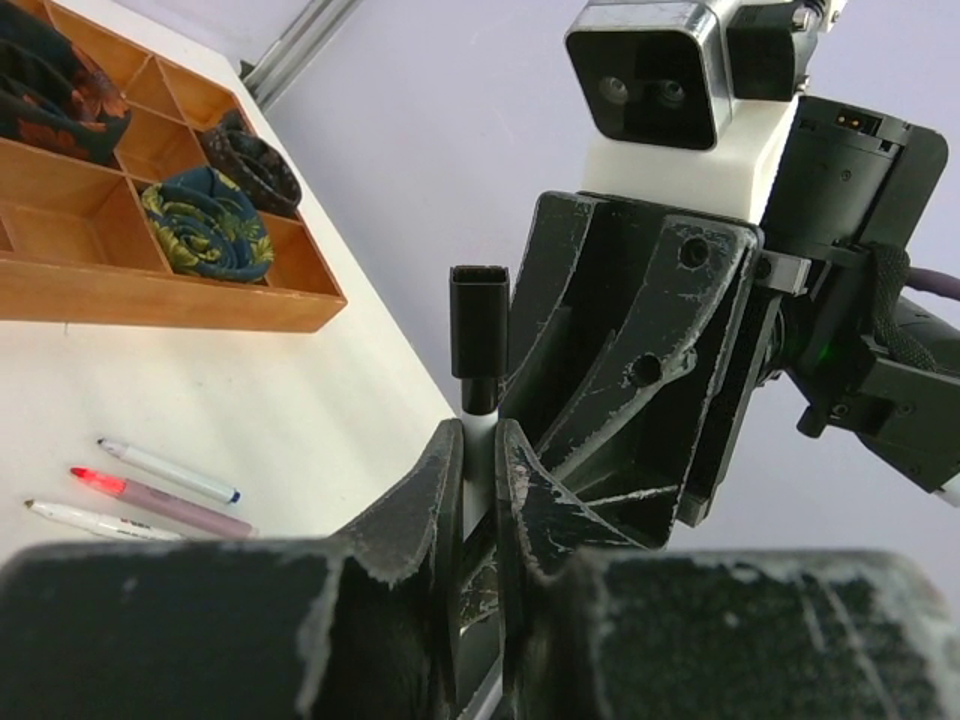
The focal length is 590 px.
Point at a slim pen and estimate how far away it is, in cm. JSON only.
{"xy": [218, 491], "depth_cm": 34.8}
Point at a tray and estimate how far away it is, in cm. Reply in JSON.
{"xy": [78, 203], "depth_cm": 37.8}
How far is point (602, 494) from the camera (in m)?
0.167
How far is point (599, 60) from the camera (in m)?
0.157
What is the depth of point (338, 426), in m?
0.483
